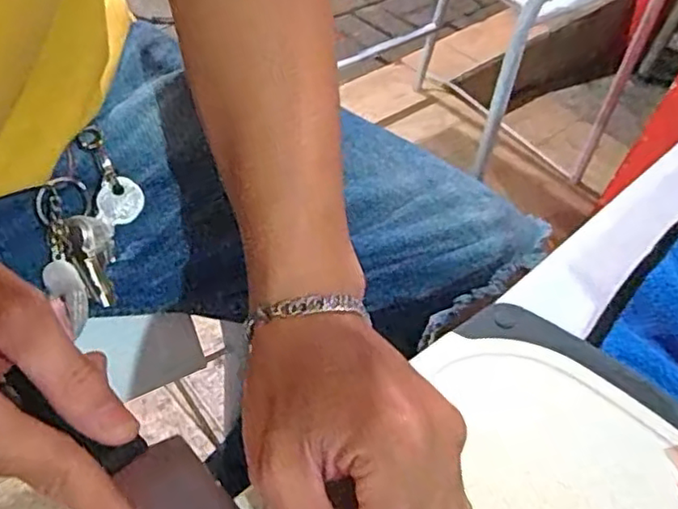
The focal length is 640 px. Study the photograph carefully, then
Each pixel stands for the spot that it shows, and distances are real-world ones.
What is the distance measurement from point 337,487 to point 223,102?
0.168m

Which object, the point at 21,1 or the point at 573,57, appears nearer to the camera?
the point at 21,1

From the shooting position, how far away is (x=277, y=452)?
8.97 inches

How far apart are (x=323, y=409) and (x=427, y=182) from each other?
23.1cm

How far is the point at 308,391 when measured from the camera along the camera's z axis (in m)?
0.236

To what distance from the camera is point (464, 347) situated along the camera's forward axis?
0.323 metres

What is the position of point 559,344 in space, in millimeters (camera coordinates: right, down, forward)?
(110, 46, 334)

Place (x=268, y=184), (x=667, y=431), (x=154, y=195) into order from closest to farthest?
(x=268, y=184) < (x=667, y=431) < (x=154, y=195)

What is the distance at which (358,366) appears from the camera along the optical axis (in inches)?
9.39

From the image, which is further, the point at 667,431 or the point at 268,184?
the point at 667,431

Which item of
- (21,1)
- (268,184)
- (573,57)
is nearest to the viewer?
(21,1)

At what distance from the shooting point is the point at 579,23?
183.3cm

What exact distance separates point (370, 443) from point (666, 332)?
21.5 centimetres

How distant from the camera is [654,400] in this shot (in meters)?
0.320

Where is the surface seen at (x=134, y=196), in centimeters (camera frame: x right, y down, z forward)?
(-11.1, -3.1, 33.9)

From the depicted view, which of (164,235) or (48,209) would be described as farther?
(164,235)

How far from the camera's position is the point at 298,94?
279mm

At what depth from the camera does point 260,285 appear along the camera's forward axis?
0.880ft

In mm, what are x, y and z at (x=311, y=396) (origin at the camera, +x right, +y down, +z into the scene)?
(-11, 52, 233)

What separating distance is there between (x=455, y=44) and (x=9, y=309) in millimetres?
1517

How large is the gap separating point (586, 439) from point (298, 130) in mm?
193

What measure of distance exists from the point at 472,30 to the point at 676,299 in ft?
4.458

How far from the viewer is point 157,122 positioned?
1.163 ft
